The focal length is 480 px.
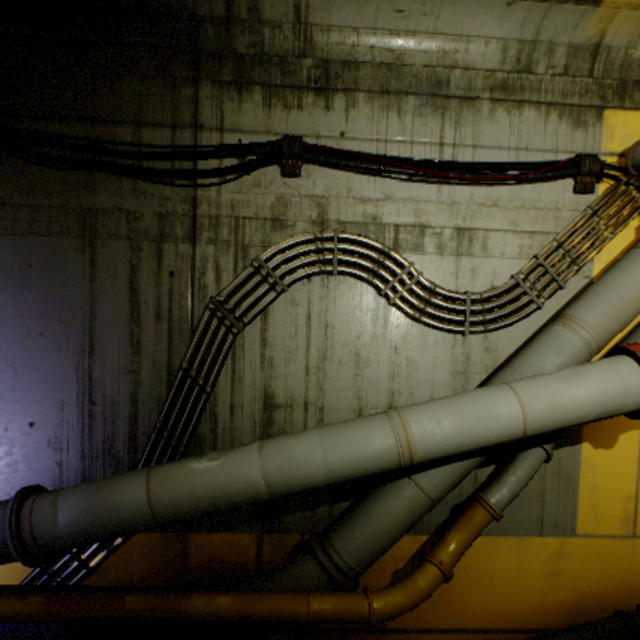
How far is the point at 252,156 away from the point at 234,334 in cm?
178

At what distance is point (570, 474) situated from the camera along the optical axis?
4938 millimetres

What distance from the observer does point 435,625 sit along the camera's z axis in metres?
4.75

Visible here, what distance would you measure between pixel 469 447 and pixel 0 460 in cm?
452

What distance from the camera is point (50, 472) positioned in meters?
4.70

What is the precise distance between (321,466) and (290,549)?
1.71 meters

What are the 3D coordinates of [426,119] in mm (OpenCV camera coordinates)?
(1077, -1980, 5133)

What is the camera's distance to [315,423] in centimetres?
486

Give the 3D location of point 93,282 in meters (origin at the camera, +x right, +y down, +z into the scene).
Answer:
(-2.24, -0.34, 4.86)

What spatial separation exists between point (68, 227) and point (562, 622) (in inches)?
260

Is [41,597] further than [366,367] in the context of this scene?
No

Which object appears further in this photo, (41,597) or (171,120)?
(171,120)

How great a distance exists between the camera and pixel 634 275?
14.4 ft

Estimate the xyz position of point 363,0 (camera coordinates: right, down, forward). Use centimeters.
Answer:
(41, -291, 488)

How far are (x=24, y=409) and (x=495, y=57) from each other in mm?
5882

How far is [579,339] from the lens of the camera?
4.29 metres

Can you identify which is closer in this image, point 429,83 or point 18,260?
point 18,260

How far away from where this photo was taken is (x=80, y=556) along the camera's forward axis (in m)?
4.57

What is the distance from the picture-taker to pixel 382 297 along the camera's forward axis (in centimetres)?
498

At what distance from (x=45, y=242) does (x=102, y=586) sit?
11.0ft

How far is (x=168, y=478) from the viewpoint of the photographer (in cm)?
362
